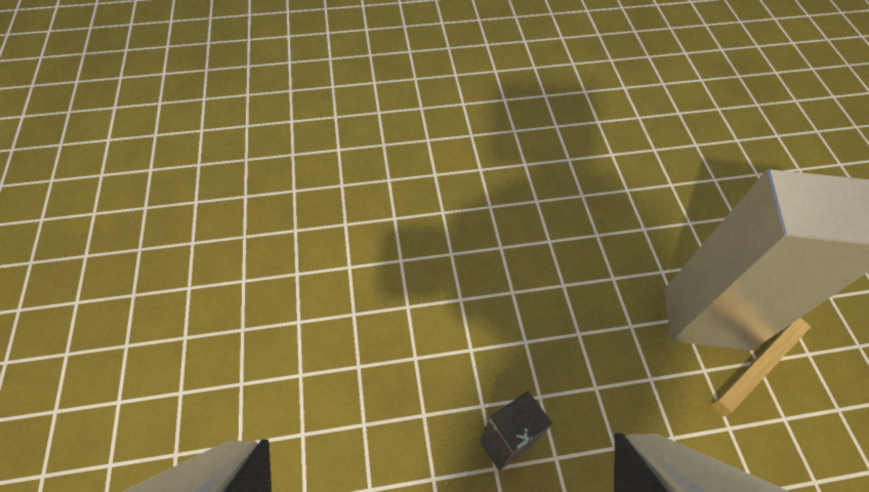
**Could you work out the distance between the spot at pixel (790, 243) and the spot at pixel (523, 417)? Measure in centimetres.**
14.6cm.

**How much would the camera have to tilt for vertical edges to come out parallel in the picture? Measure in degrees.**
59 degrees.

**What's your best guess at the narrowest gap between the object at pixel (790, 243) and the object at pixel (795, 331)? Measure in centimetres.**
0.5cm.

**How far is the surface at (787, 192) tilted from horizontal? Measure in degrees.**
0 degrees.

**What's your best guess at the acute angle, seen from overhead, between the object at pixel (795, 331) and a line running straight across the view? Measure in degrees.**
39 degrees.

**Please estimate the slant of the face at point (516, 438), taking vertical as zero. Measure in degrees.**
90 degrees.

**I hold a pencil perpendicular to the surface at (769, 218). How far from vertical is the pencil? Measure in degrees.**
90 degrees.

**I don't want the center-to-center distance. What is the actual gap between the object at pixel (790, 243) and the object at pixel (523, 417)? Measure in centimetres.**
11.6cm.

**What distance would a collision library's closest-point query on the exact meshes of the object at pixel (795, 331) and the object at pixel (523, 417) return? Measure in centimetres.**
11.4cm.

